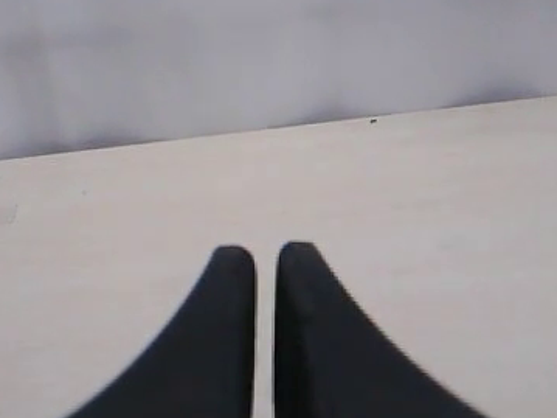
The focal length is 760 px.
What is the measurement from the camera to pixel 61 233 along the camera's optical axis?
60.5cm

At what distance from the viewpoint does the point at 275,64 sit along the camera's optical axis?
2.387 feet

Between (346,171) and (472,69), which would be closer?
(346,171)

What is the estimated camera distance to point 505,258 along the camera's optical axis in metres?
0.531

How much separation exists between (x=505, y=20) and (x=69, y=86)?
0.421 meters

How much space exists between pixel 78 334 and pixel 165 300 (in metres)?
0.060

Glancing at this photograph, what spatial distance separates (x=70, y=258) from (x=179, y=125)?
0.733ft

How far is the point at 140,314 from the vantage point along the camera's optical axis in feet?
1.660

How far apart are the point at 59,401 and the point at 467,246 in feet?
0.940

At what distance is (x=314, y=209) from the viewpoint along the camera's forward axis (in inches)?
23.93

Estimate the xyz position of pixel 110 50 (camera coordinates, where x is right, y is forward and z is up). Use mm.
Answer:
(-158, 705, 149)

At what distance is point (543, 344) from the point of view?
1.492ft

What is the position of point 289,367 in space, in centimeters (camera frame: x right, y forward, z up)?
(0.1, 9.8, -1.9)

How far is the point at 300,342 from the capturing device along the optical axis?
8.8 centimetres

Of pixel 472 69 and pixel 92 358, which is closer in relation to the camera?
pixel 92 358

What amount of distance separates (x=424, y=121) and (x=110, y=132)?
0.307 metres

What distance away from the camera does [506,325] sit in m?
0.470

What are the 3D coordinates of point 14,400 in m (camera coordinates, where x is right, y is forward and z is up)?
(-0.150, 0.445, -0.108)

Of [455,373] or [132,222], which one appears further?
[132,222]

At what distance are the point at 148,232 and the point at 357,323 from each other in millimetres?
517

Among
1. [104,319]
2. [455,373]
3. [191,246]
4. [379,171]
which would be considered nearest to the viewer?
[455,373]

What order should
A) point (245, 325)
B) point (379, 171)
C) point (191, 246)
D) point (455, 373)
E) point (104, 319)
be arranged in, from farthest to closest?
point (379, 171) > point (191, 246) > point (104, 319) > point (455, 373) > point (245, 325)

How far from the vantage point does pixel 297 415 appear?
88 mm
